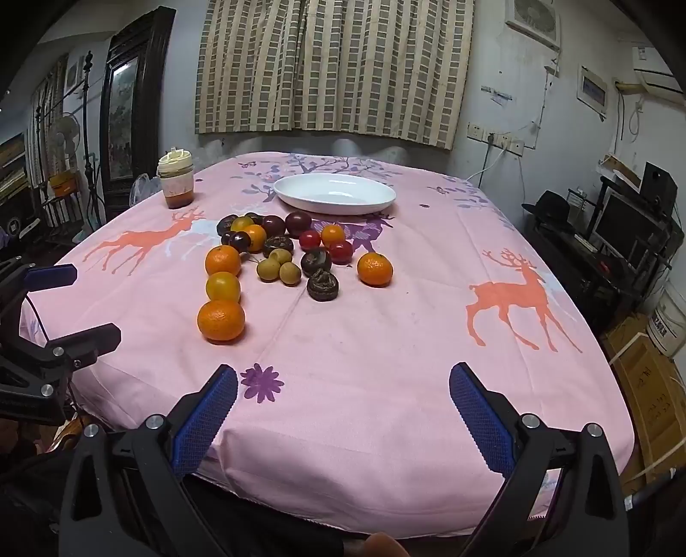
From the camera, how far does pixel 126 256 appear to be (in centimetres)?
32.1

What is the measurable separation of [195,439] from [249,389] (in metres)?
0.11

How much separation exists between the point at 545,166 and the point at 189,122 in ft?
6.98

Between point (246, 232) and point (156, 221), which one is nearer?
point (246, 232)

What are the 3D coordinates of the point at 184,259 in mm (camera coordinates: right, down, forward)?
(-227, -45, 322)

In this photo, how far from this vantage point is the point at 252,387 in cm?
17.5

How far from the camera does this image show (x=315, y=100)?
0.97 metres

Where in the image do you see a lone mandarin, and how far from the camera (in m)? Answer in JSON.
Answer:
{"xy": [375, 269], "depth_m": 0.300}

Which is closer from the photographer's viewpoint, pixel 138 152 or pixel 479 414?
pixel 479 414

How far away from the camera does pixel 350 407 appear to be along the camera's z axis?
0.17 m

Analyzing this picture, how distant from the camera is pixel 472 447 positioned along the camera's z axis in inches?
5.76

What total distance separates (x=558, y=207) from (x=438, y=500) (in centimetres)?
139.9

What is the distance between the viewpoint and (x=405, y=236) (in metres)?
0.42

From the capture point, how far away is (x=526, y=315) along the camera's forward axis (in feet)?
0.92

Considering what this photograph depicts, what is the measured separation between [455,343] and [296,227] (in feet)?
0.89

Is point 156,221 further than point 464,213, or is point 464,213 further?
point 464,213

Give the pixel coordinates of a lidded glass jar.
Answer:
(176,181)

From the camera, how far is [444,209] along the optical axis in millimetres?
557

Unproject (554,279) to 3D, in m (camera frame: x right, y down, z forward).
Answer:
(0.369, -0.023, 0.357)
